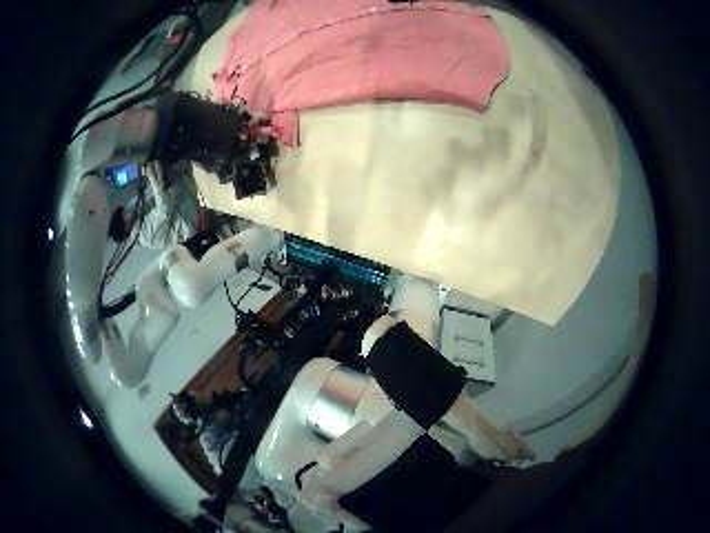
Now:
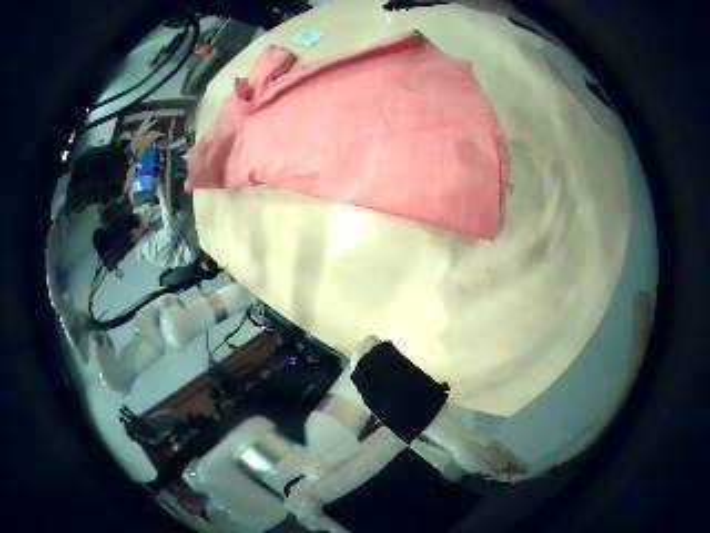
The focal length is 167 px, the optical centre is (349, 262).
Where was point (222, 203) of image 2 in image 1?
hidden
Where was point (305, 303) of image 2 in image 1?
[353, 214]
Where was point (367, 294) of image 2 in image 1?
[433, 182]
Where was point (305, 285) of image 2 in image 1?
[355, 191]
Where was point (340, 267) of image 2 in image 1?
[403, 158]
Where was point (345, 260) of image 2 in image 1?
[408, 149]
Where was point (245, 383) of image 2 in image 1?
[285, 328]
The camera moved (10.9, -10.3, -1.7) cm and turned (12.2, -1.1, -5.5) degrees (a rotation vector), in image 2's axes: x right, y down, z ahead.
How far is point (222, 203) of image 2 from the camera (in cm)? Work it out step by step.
Same point in image 1: hidden, so can't triangulate
Depth ~ 39.0 cm
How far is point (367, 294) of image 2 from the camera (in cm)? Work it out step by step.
Same point in image 1: (433, 182)
Lens distortion: too large to triangulate
Depth ~ 24.7 cm
